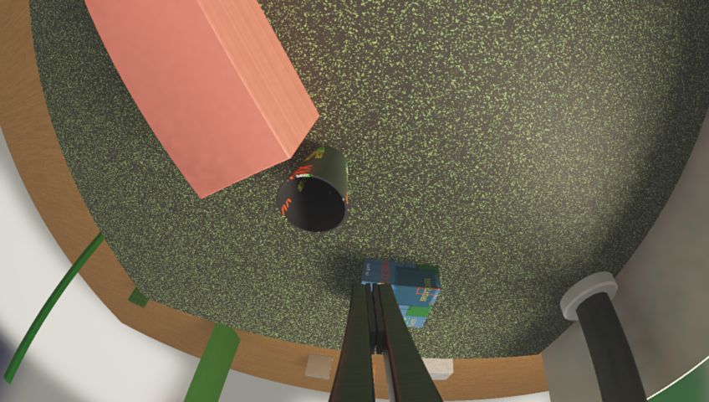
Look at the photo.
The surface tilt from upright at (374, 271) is 0°.
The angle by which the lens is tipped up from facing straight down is 37°.
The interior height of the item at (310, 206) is 4.8 cm.
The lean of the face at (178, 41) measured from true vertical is 90°.
